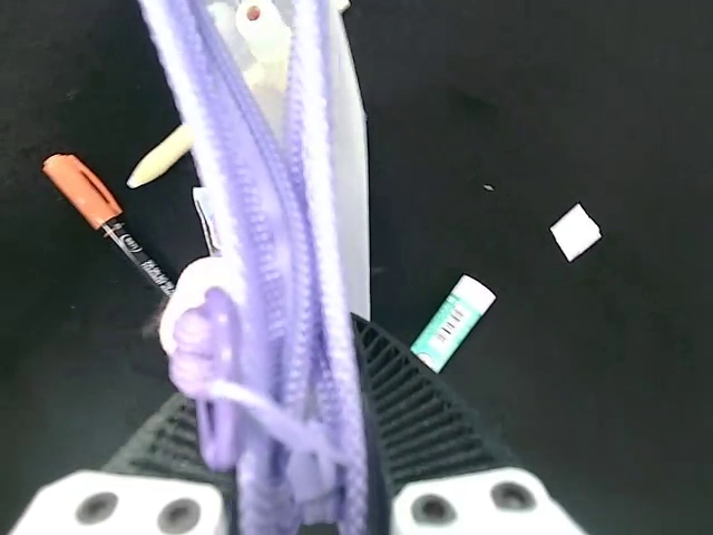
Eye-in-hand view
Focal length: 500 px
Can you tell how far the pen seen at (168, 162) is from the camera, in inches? The pen seen at (168, 162) sits about 10.3 in away.
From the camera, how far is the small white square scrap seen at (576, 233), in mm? Maybe 290 mm.
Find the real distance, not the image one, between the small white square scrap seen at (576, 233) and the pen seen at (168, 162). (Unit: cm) About 22.8 cm.
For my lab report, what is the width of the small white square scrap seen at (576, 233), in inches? About 1.0 in across.
